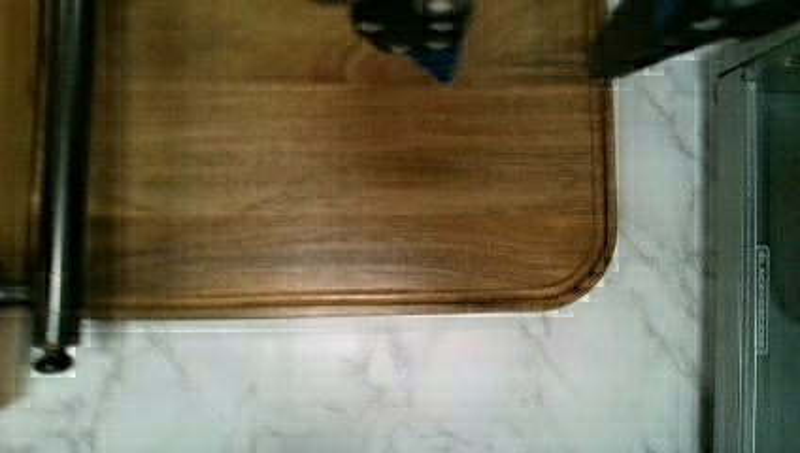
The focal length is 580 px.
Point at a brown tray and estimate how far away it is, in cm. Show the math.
Pixel: (321, 185)
Edge pixels: (350, 34), (350, 314)
Apparent size = 314 − 34 = 280 px
Real size ≈ 18.2 cm
Depth = focal length × real size / apparent size = 580 × 18.2 / 280 = 37.7 cm
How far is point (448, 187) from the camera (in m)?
0.379
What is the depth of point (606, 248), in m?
0.380
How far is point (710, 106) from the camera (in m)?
0.403
